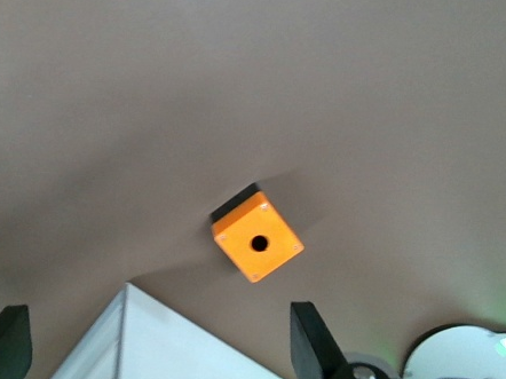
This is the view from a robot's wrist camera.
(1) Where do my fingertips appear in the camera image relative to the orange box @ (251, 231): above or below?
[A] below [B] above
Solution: A
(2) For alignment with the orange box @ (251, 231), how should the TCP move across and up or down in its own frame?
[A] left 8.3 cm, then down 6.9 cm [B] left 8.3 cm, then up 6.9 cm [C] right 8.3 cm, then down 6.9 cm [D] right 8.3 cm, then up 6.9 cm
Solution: C
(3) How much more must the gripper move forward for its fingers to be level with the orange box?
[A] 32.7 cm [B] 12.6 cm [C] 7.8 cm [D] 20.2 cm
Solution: A
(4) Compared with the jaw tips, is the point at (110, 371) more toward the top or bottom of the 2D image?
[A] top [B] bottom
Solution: B
